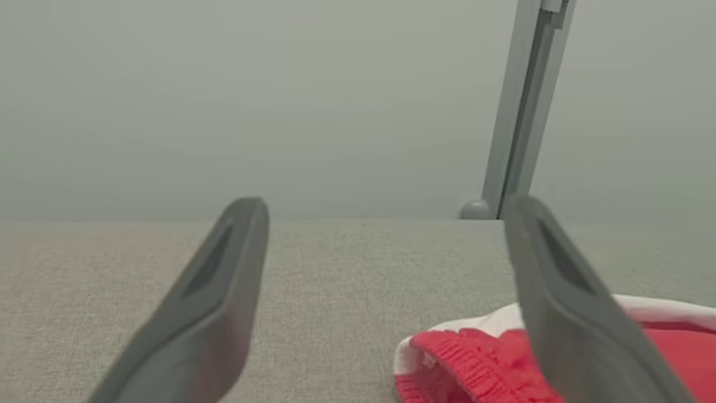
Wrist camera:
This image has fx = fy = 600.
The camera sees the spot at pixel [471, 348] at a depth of 10 in.
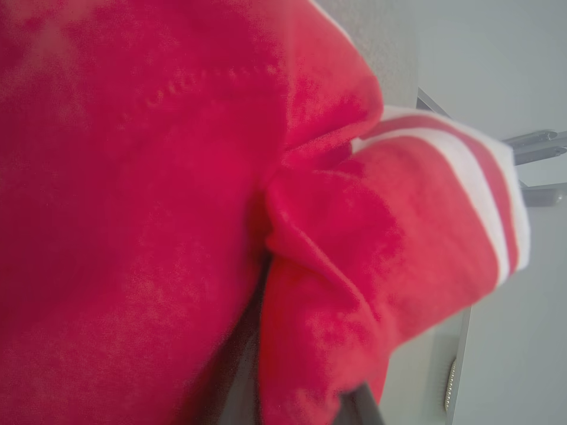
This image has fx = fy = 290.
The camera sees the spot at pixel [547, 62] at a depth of 18 in.
